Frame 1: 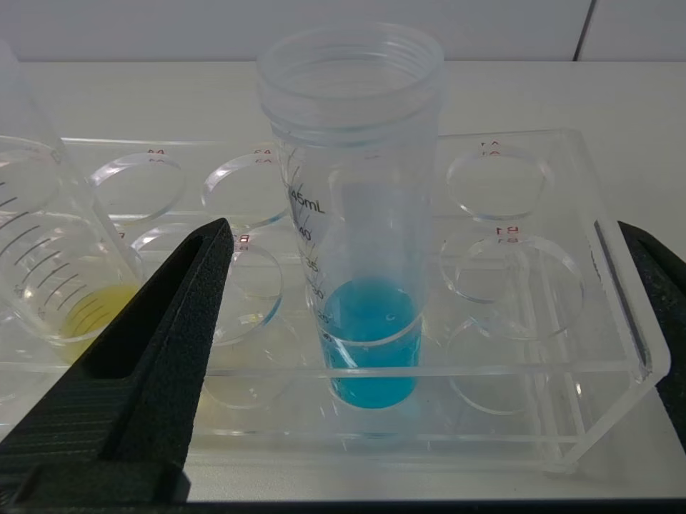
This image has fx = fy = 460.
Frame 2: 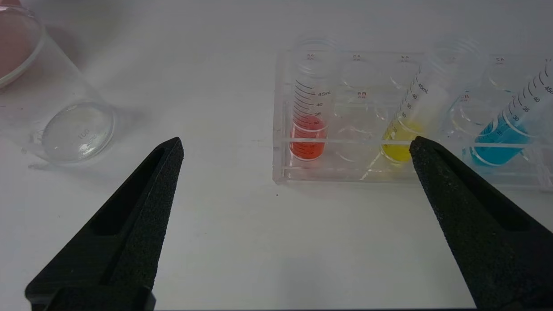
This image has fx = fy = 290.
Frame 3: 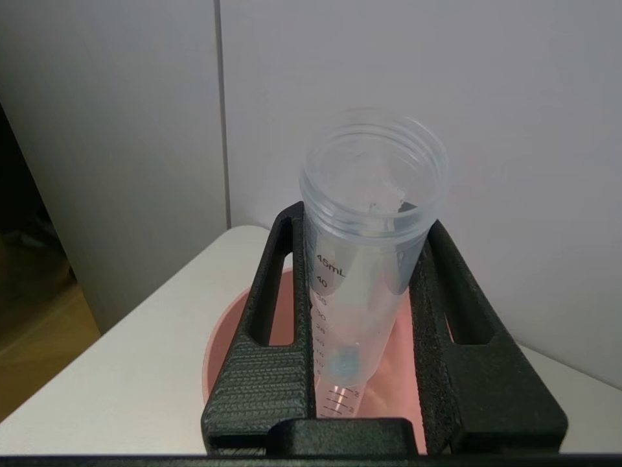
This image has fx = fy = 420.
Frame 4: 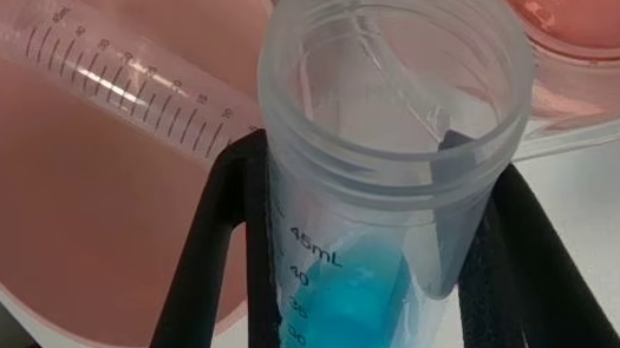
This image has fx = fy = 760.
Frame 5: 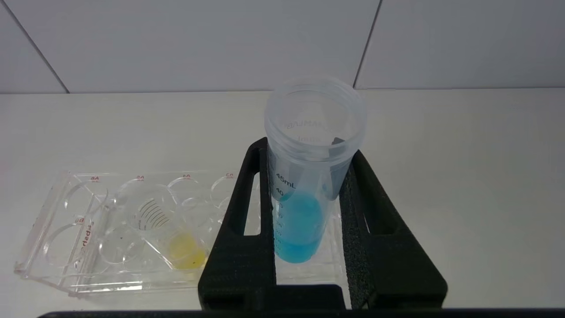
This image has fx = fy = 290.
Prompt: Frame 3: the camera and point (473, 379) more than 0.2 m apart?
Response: No.

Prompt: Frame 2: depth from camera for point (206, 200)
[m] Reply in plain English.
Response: Its depth is about 0.251 m.

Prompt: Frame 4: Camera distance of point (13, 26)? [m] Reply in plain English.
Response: Around 0.246 m.

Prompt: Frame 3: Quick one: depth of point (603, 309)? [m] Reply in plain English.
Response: Close to 0.288 m.

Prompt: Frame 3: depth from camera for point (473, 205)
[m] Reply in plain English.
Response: I'd say 0.290 m.

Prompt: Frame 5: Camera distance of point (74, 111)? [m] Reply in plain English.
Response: That's 0.378 m.

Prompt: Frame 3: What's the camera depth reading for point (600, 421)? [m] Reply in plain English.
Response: 0.300 m, roughly.

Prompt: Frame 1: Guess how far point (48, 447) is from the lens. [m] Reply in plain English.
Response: Its depth is about 0.065 m.

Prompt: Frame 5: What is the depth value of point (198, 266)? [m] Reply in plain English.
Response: Approximately 0.248 m.

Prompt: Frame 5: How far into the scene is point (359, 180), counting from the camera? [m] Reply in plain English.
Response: 0.103 m from the camera.

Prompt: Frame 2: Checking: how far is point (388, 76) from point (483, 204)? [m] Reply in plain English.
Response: 0.248 m

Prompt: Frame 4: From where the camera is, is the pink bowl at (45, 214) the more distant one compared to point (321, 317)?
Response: Yes.

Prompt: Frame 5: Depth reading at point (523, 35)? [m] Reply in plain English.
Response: 0.378 m from the camera.

